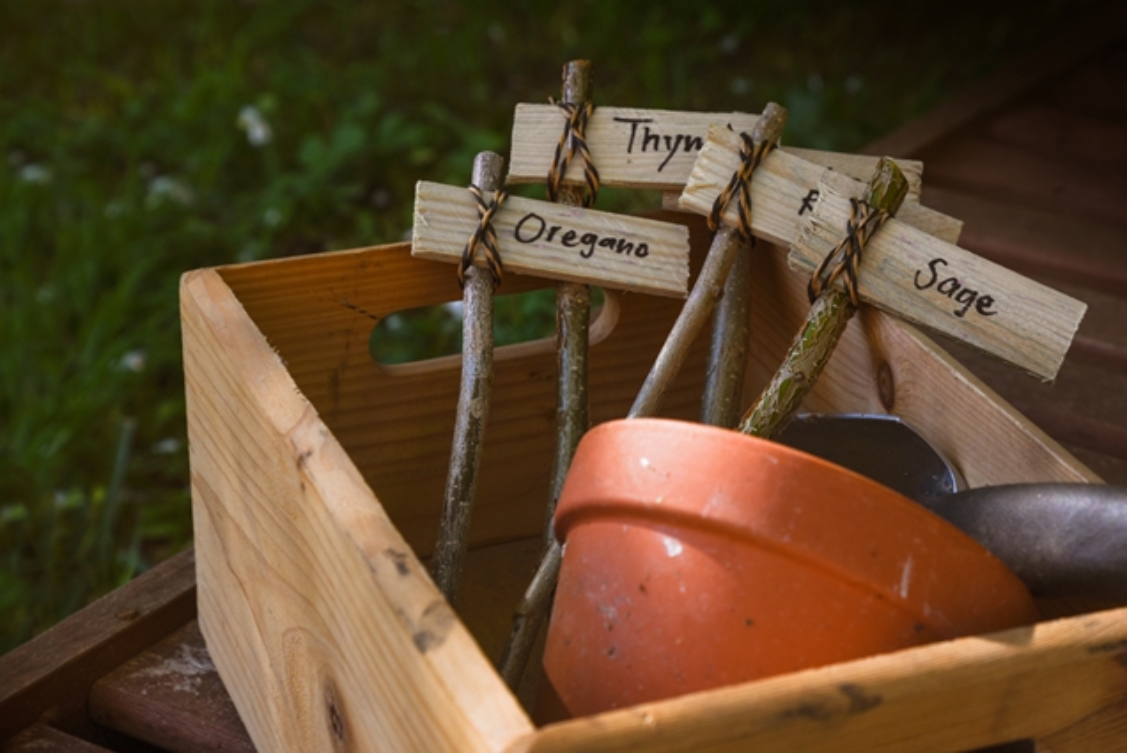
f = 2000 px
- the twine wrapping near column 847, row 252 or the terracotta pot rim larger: the terracotta pot rim
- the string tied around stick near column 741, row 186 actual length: 3.3 cm
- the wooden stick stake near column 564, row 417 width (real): 0.9 cm
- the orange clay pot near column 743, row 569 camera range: 53.0 cm
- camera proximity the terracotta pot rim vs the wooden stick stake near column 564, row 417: the terracotta pot rim
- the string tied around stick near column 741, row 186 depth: 66.9 cm
